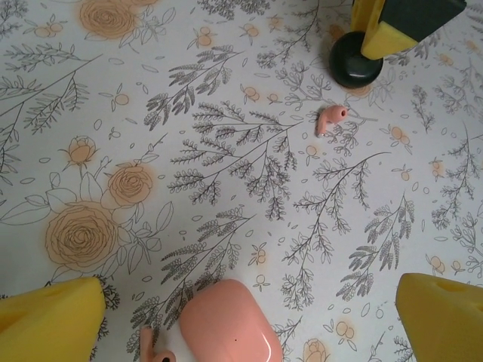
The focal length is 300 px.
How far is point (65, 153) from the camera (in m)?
0.188
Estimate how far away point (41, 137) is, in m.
0.187
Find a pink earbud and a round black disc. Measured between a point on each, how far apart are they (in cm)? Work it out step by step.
Pink earbud: pixel (333, 115), depth ≈ 23.9 cm
Round black disc: pixel (352, 71), depth ≈ 25.6 cm
Difference across the image ≈ 4.8 cm
Depth difference = 25.6 - 23.9 = 1.7 cm
Distance = sqrt(difference across the image^2 + depth difference^2) = sqrt(4.8^2 + 1.7^2) = 5.1 cm
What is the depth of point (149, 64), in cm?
22.7
